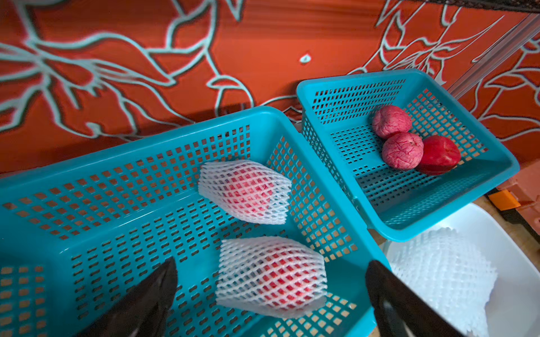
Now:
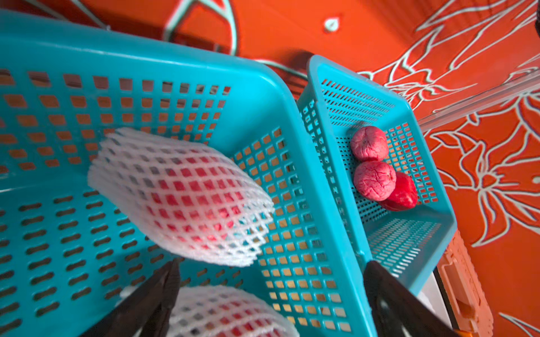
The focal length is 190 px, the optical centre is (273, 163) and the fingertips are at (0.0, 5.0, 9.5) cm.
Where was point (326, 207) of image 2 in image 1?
[319, 174]
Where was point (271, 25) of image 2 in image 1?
[267, 79]
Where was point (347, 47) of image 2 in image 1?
[327, 64]
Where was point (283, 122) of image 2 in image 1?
[284, 132]
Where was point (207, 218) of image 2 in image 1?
[256, 199]
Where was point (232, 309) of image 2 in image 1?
[274, 246]
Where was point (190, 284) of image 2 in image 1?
[253, 237]
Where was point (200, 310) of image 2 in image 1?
[257, 248]
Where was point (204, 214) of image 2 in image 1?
[254, 197]
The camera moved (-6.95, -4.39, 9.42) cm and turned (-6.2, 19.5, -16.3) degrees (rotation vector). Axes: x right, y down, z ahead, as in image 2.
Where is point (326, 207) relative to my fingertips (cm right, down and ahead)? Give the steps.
Same point in image 1: (319, 174)
Lens distortion: small
Without the rotation = (319, 174) rotated by (6.2, -19.5, 16.3) degrees = (252, 157)
Disparity in x = 252 - 326 = -74 px
Pixels from centre = 252 - 273 = -21 px
Depth = (focal length * move right - pixels from centre * move ahead) / disparity = (190 * (-6.95) - (-21) * 9.42) / (-74) = (-1320.5 - (-197.82)) / (-74) = -1122.68 / (-74) = 15.2 cm
Right of the camera = (x - centre x) * depth / focal length = (326 - 273) * 15.2 / 190 = 4.2 cm
Down from the camera = (y - centre y) * depth / focal length = (207 - 163) * 15.2 / 190 = 3.5 cm
From the fingertips = (right, down, depth) - fingertips = (4.2, 3.5, 15.2) - (0.0, 5.0, 9.5) = (4.2, -1.5, 5.7) cm
Would closing now pinch that exact spot? no
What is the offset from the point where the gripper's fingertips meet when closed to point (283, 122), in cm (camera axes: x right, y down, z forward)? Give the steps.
Same point in image 1: (284, 132)
Lens distortion: small
Without the rotation = (284, 132) rotated by (6.2, -19.5, 16.3) degrees = (230, 104)
Disparity in x = 230 - 283 = -53 px
Pixels from centre = 230 - 273 = -43 px
Depth = (focal length * move right - pixels from centre * move ahead) / disparity = (190 * (-6.95) - (-43) * 9.42) / (-53) = (-1320.5 - (-405.06)) / (-53) = -915.44 / (-53) = 17.3 cm
Right of the camera ≈ 1.0 cm
Down from the camera ≈ -3.5 cm
From the fingertips = (right, down, depth) - fingertips = (1.0, -3.5, 17.3) - (0.0, 5.0, 9.5) = (1.0, -8.5, 7.8) cm
Would closing now pinch that exact spot? no
